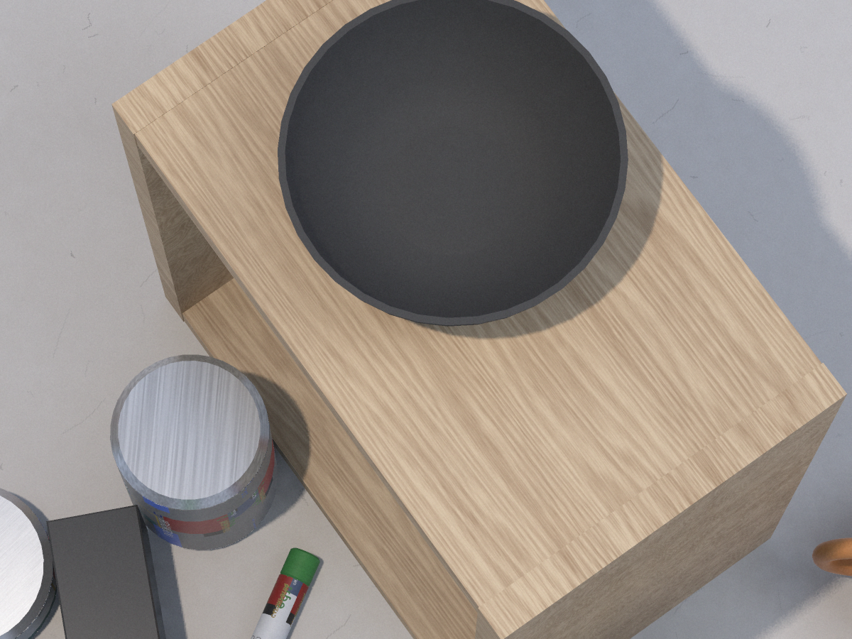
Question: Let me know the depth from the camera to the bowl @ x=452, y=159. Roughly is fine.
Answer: 1.4 m

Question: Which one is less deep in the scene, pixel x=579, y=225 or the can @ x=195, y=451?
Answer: Pixel x=579, y=225

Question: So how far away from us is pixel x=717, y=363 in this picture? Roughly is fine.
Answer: 1.4 m

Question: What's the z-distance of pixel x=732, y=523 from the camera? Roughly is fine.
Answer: 1.5 m

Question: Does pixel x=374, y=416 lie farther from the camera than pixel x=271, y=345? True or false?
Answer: False

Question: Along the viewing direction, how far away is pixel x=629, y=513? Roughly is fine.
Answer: 1.4 m

